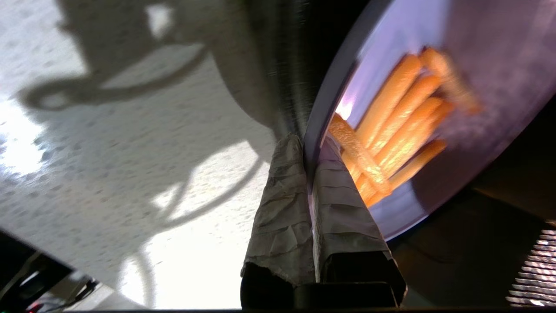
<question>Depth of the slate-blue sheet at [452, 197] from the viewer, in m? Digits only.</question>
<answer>Not visible</answer>
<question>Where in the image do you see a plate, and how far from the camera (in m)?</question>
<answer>[478, 65], 0.173 metres</answer>
